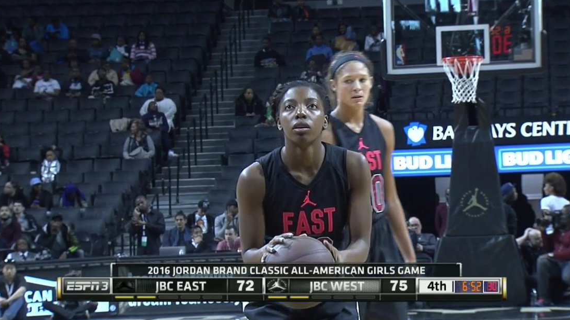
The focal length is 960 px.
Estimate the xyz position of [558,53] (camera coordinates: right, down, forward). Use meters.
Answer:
(4.33, -1.68, 15.16)

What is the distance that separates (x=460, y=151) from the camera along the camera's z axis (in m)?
10.7

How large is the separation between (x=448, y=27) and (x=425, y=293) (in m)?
8.15

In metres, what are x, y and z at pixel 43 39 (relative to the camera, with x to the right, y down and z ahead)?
(-4.83, -2.43, 19.25)

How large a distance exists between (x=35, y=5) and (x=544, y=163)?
39.1ft

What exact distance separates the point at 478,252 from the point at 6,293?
5486 millimetres

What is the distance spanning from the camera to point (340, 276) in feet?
8.64

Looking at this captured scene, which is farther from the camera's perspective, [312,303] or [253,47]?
[253,47]

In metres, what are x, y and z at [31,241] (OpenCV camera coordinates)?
(-3.37, 1.09, 12.76)

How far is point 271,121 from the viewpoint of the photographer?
606cm

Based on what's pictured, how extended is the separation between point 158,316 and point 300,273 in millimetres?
8845

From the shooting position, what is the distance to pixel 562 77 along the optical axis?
14686mm

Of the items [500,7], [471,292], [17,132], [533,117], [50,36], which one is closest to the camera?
[471,292]

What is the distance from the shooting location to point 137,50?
704 inches

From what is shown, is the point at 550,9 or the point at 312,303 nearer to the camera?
the point at 312,303

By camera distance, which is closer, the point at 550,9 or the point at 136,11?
the point at 550,9

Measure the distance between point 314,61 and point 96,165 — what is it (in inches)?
147

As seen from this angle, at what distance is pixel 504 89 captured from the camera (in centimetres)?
1453

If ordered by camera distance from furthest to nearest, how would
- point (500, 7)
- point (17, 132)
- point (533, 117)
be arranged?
point (17, 132) > point (533, 117) > point (500, 7)

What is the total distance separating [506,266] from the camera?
10.5 metres

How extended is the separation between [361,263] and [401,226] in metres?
2.02

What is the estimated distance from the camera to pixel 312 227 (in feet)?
11.1

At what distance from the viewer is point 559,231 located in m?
10.7
